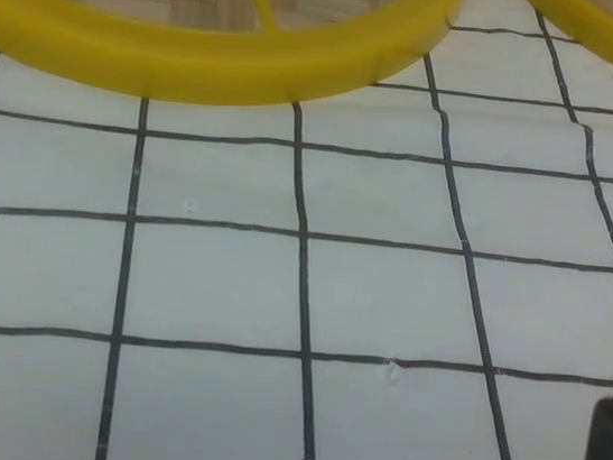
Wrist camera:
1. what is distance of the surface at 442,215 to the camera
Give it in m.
0.304 m
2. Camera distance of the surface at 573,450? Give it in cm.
25.5 cm
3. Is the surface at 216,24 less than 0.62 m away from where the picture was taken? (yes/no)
yes
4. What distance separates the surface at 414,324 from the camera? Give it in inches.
10.7 in
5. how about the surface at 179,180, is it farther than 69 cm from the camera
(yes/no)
no
